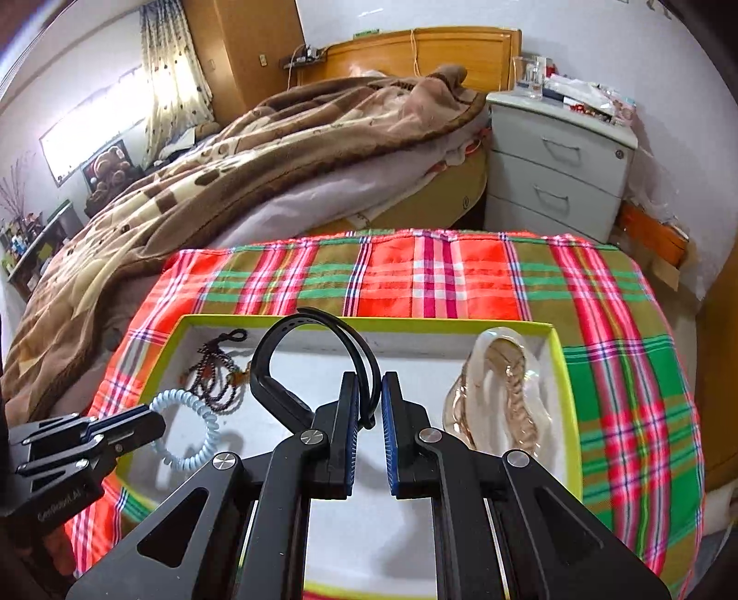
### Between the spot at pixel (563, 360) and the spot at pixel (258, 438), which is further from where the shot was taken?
The spot at pixel (258, 438).

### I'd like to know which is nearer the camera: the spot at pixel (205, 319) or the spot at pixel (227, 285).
The spot at pixel (205, 319).

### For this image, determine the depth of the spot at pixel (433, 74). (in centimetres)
~57.9 centimeters.

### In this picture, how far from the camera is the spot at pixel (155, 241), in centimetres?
~39.2 centimeters.

